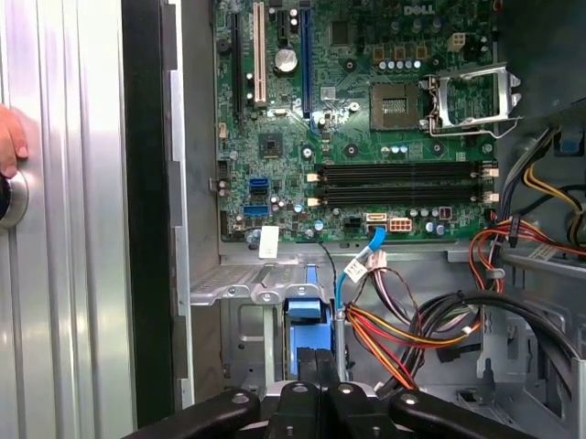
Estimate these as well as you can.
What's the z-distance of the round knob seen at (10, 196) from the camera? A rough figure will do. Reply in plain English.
340 millimeters or so.
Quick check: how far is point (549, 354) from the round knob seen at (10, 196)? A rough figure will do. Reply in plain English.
Around 459 millimeters, point to point.
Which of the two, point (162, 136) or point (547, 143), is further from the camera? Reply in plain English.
The farther one is point (547, 143).
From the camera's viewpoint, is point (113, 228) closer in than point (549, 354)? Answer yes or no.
no
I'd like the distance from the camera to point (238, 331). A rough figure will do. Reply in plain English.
Around 344 millimeters.
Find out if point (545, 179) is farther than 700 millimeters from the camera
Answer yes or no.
no
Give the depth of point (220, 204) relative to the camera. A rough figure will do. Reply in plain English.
Depth: 324 millimeters.
